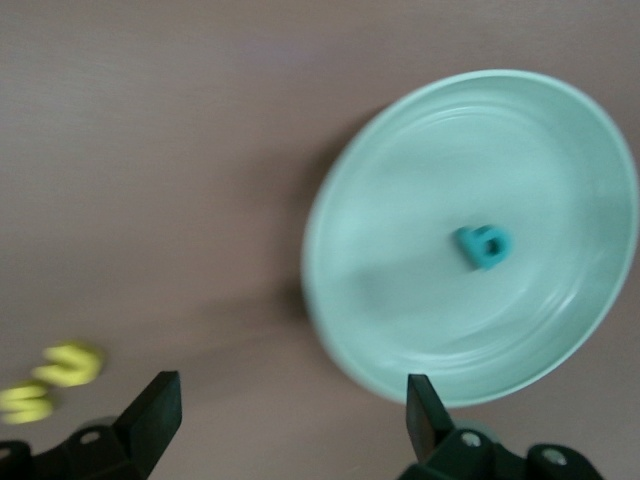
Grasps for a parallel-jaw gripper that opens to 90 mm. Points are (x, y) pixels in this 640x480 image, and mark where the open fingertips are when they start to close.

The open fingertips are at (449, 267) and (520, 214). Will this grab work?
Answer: Yes

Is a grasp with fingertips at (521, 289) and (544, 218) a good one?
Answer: No

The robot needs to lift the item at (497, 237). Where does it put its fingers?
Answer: [[451, 270], [518, 212]]

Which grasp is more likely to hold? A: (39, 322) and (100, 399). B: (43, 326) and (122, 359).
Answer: A

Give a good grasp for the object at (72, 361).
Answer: [[33, 346], [113, 376]]

